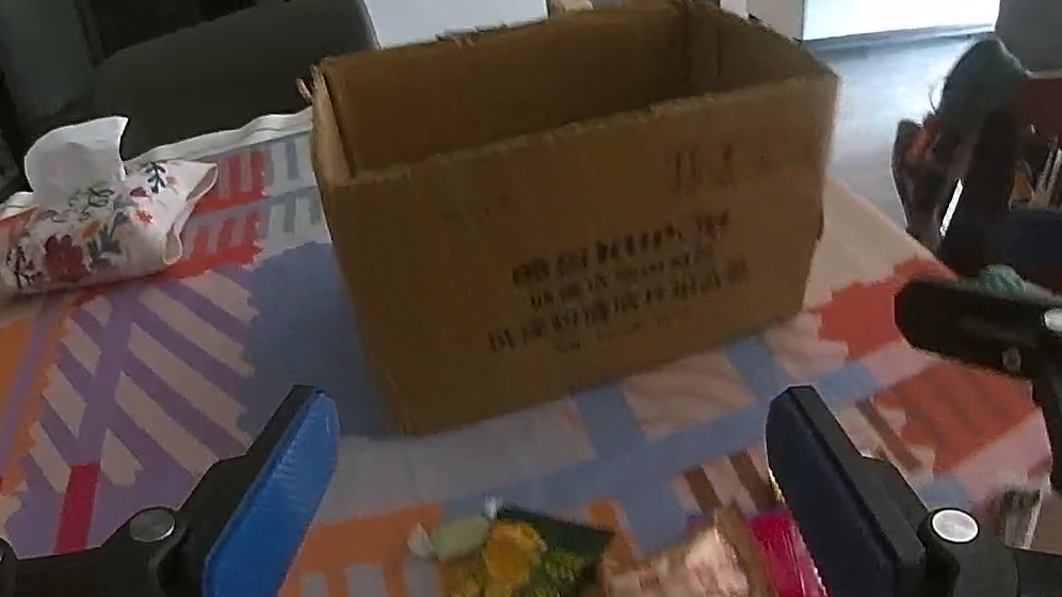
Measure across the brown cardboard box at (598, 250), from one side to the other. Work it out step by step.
Physical size: about 20.3 cm
Edges: (556, 21), (621, 375)
Size in pixels = sqrt((621 - 556)^2 + (375 - 21)^2) = 360 px
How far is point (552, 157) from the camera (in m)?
0.248
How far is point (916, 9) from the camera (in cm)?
230.6
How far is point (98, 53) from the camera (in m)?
1.297
